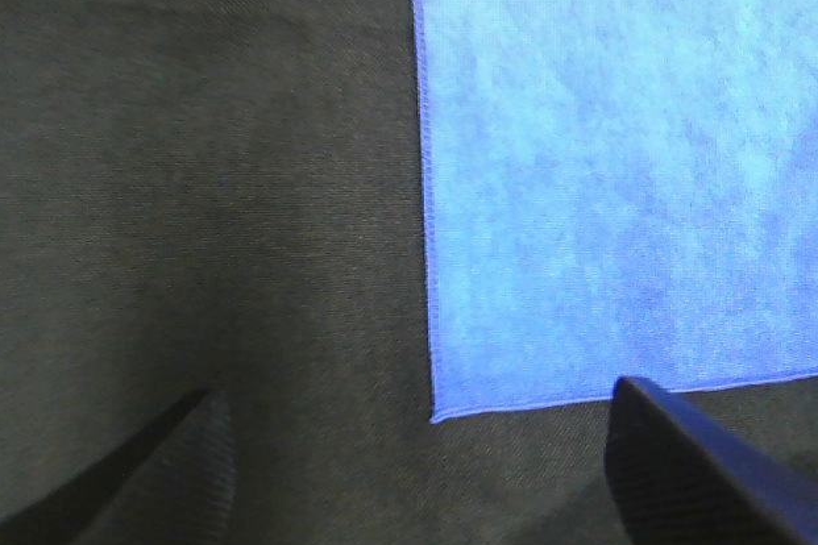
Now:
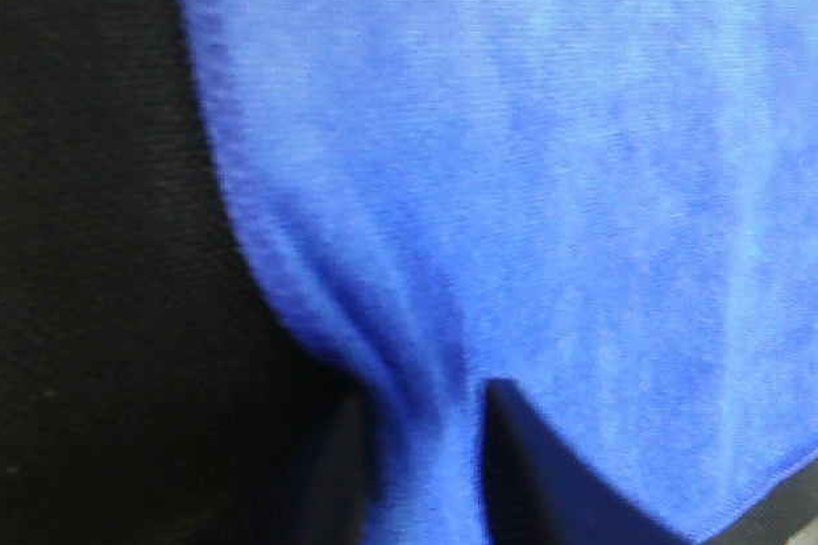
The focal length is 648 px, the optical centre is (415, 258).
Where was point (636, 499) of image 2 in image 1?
[619, 355]
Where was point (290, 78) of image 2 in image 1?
[447, 136]
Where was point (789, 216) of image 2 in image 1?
[719, 231]
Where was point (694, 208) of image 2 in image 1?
[643, 213]
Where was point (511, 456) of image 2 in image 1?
on the gripper
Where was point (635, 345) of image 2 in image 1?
[610, 272]
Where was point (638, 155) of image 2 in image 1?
[602, 183]
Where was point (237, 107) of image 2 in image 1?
[430, 143]
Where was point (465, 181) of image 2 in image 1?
[513, 179]
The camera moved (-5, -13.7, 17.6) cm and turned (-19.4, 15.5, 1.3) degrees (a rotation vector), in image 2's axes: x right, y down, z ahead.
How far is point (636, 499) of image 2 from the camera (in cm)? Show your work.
Match in image 1: (619, 355)
Lens distortion: small
Corrected for the turn = (619, 355) rotated by (19.4, -15.5, -1.3) degrees = (436, 130)
Shift in y = 130 − 499 = -369 px
Pixels from centre = 130 − 258 = -128 px
Depth = (focal length × move down − pixels from centre × move ahead) ÷ shift = (648 × (-13.7) − (-128) × 17.6) ÷ (-369) = (-8877.6 − (-2252.8)) ÷ (-369) = -6624.8 ÷ (-369) = 18.0 cm
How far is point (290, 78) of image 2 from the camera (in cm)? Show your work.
Match in image 1: (447, 136)
Lens distortion: small
Corrected for the turn = (447, 136) rotated by (19.4, -15.5, -1.3) degrees = (253, -124)
Shift in y = -124 − 78 = -202 px
Pixels from centre = -124 − 258 = -382 px
Depth = (focal length × move down − pixels from centre × move ahead) ÷ shift = (648 × (-13.7) − (-382) × 17.6) ÷ (-202) = (-8877.6 − (-6723.2)) ÷ (-202) = -2154.4 ÷ (-202) = 10.7 cm
